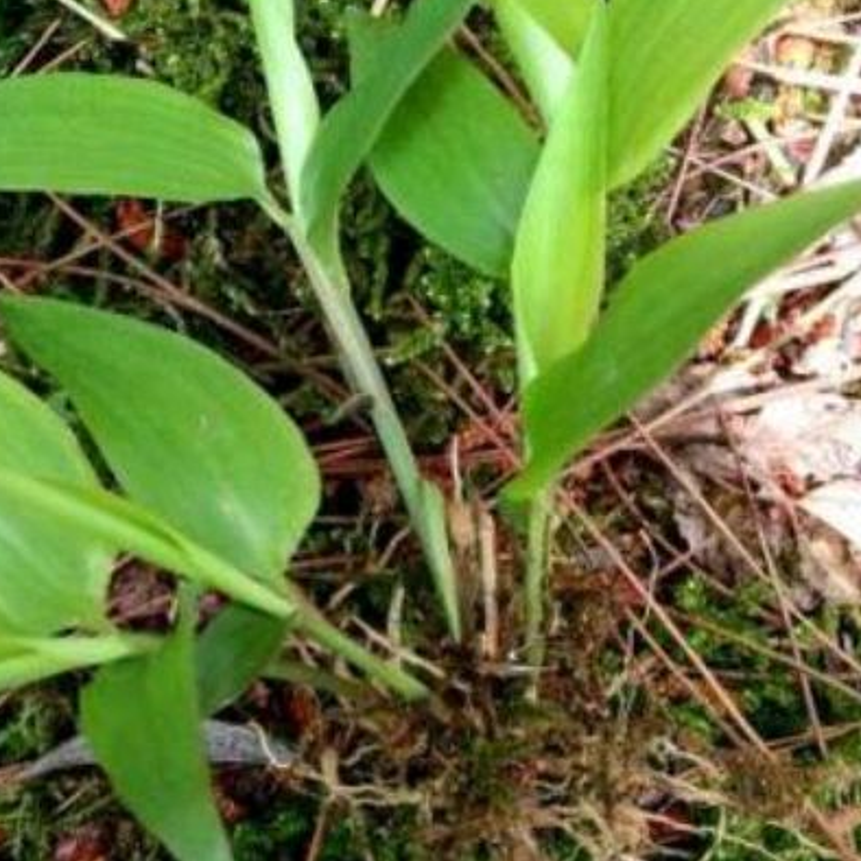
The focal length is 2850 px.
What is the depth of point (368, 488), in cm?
45.6
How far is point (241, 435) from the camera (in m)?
0.41
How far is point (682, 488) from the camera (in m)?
0.46
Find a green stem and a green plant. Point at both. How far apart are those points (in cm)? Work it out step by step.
Green stem: at (385, 420), depth ≈ 43.3 cm
Green plant: at (189, 407), depth ≈ 40.6 cm
Gap in the image plane ≈ 2.8 cm
Depth gap = 43.3 − 40.6 = 2.7 cm
Total distance = √(gap in the image plane² + depth gap²) = √(2.8² + 2.7²) = 3.9 cm
